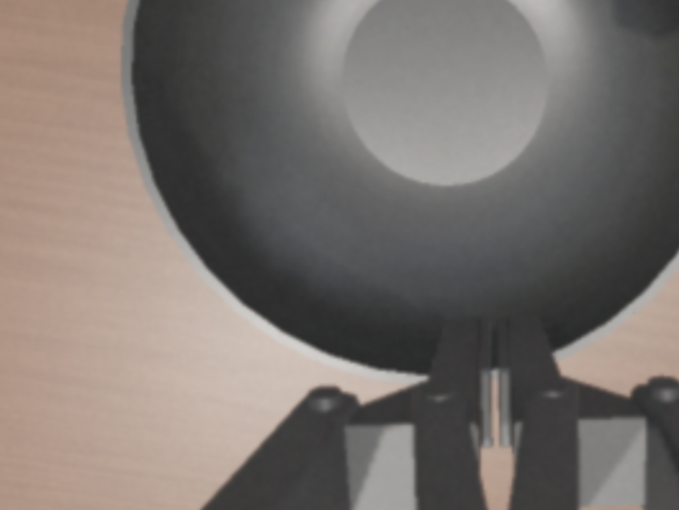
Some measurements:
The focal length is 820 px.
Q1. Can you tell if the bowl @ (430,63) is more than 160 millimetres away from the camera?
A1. Yep

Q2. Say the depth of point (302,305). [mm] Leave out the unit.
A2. 271

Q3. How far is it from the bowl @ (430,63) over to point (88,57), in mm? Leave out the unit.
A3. 118

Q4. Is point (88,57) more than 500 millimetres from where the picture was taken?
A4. Nope

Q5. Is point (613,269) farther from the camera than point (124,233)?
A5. Nope

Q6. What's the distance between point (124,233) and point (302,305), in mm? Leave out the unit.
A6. 84

